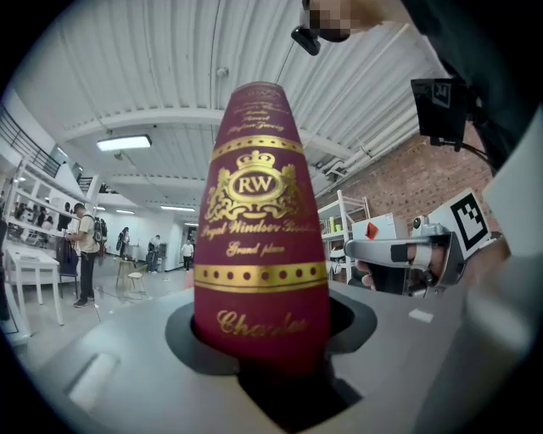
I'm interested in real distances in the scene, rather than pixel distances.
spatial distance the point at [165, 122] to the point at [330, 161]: 275 centimetres
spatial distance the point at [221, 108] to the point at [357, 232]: 228 centimetres
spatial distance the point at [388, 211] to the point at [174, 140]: 349 centimetres
